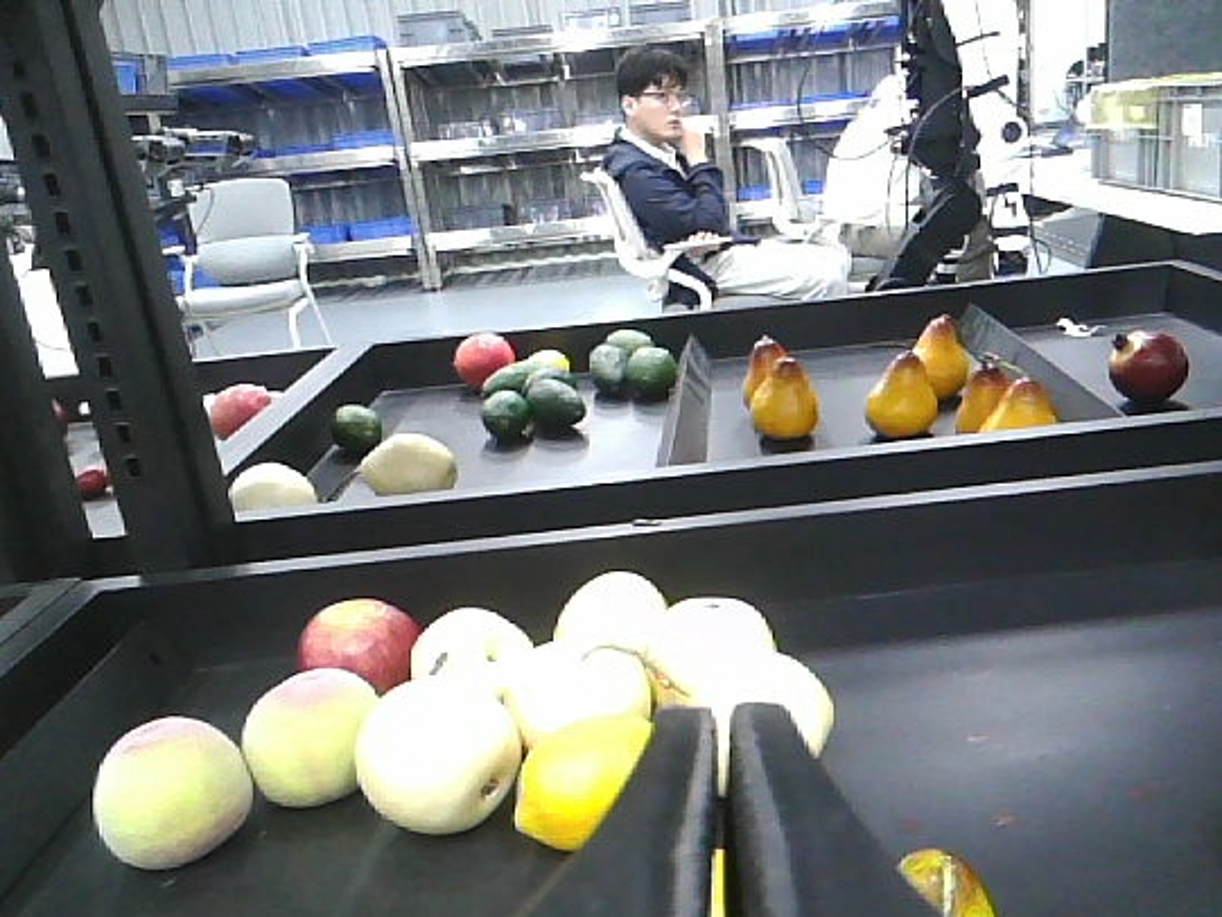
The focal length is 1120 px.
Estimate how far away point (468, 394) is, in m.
1.54
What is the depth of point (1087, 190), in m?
2.64
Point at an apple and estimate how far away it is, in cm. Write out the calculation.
Position in the image: (1148, 362)
Edges: (1110, 367), (1189, 367)
Size in the image = 1189 − 1110 = 79 px
True size ≈ 7.9 cm
Distance from the camera = focal length × true size / size in the image = 1120 × 7.9 / 79 = 112.0 cm
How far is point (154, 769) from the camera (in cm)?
58.9
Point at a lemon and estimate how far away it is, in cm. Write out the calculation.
Position in the image: (574, 773)
Edges: (535, 838), (608, 716)
Size in the image = √((608 − 535)² + (838 − 716)²) = 142 px
True size ≈ 7.0 cm
Distance from the camera = focal length × true size / size in the image = 1120 × 7.0 / 142 = 55.2 cm
